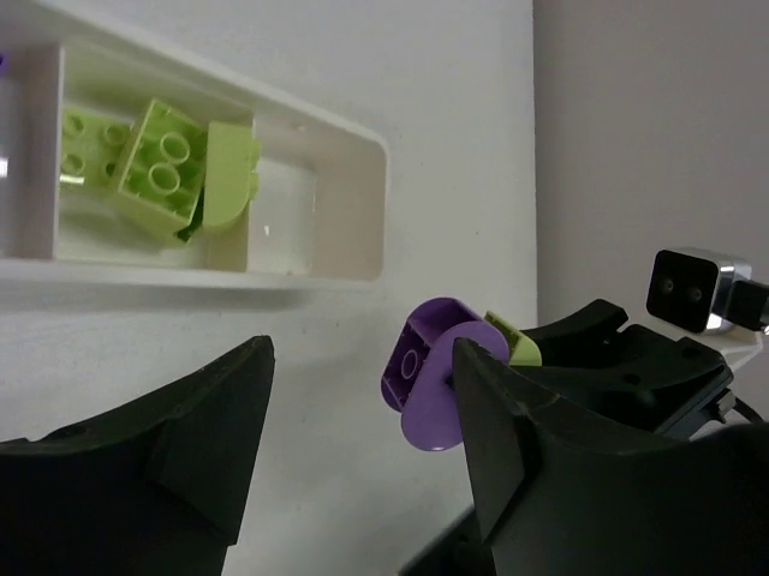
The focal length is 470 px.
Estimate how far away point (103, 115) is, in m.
0.219
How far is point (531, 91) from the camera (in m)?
0.634
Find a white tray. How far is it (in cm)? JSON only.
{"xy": [310, 233], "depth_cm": 32.4}
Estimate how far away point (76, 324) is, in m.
0.218
